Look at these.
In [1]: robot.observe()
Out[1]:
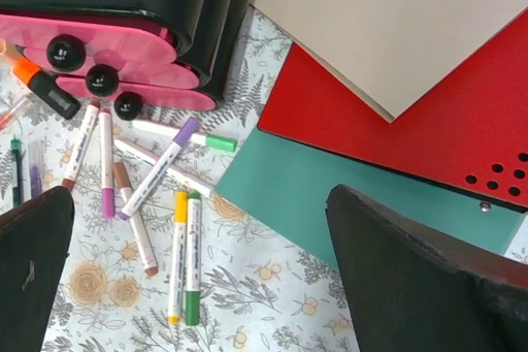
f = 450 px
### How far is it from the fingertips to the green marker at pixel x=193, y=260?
approx. 0.285 metres

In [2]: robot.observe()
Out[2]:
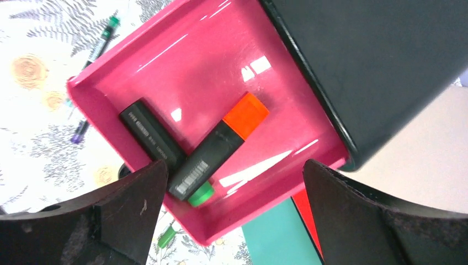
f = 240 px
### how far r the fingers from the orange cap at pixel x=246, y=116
approx. 0.057 metres

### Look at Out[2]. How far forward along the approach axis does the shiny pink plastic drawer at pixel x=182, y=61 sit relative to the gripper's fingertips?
approx. 0.089 metres

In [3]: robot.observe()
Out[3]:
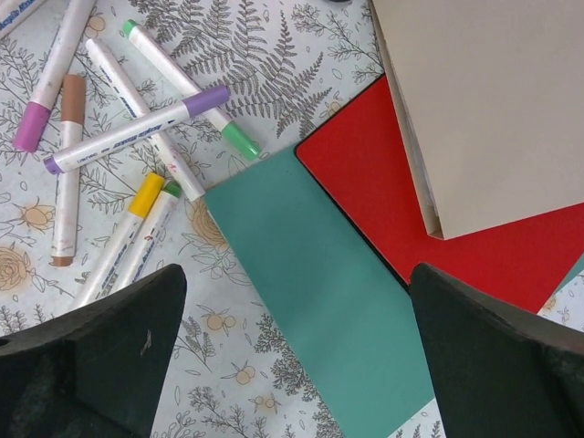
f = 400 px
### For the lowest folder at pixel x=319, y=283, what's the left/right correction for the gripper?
right: 0.016 metres

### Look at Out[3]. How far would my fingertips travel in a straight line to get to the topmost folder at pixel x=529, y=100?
approx. 0.289 metres

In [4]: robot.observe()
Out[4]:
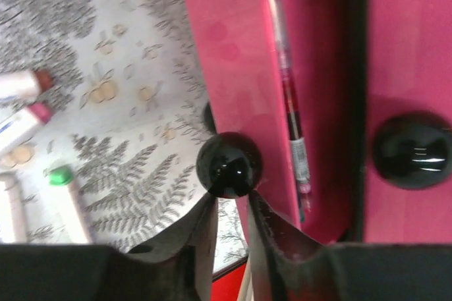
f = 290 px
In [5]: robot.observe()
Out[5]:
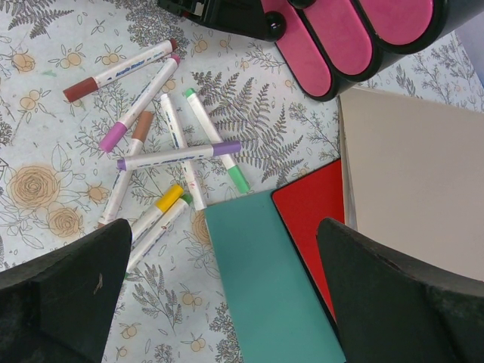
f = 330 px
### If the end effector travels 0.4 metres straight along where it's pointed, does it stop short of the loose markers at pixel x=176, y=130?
no

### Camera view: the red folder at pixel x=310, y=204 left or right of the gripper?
right

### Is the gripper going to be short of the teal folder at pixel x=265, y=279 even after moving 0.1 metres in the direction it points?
no

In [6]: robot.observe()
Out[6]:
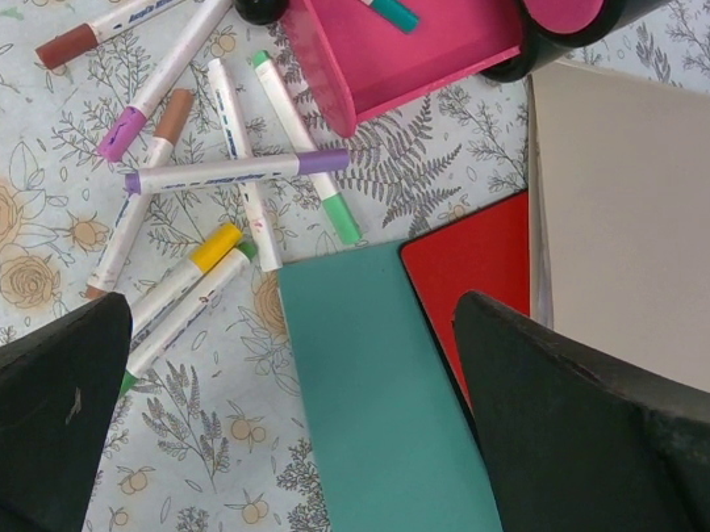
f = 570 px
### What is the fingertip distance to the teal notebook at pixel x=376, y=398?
approx. 0.207 metres

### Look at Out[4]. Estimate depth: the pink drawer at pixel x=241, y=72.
approx. 0.119 metres

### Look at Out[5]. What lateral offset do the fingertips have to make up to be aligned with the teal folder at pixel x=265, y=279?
right: 0.043 metres

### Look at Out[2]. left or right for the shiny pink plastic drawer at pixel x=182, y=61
left

